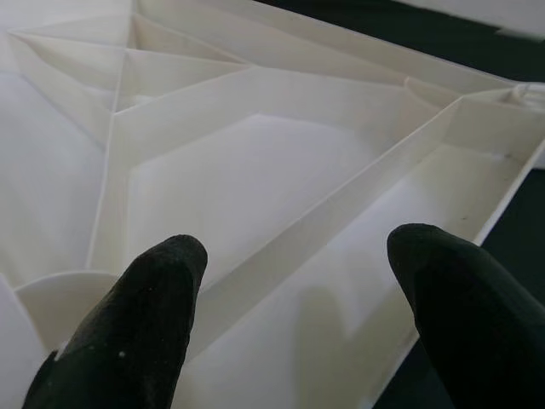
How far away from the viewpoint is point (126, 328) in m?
0.061

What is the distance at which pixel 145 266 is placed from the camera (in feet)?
0.247

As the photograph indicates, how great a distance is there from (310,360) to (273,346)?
14 millimetres

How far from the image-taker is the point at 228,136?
0.230 m

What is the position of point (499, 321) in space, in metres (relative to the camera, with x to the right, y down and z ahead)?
(0.039, 0.020, 0.060)

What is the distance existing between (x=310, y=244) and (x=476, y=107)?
13.6 cm

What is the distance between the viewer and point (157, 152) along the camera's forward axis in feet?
0.675

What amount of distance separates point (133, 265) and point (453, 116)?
7.85 inches

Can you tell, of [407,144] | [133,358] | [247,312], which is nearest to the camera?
[133,358]

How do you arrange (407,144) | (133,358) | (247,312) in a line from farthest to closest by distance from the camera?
(407,144)
(247,312)
(133,358)

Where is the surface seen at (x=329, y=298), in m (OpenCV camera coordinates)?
(0.022, 0.037, 0.138)

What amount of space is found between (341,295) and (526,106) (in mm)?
155

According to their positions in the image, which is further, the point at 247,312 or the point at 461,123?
the point at 461,123

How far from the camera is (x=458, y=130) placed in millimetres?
211

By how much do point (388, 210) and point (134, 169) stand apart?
140 mm

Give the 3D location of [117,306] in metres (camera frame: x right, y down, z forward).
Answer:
(-0.029, 0.019, 0.064)

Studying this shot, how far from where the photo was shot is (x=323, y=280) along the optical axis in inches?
5.64

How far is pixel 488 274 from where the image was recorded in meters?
0.068

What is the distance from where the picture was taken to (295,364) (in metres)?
0.120

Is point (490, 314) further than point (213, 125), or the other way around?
point (213, 125)

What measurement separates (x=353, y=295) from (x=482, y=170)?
0.391ft

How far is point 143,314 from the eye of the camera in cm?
6.4
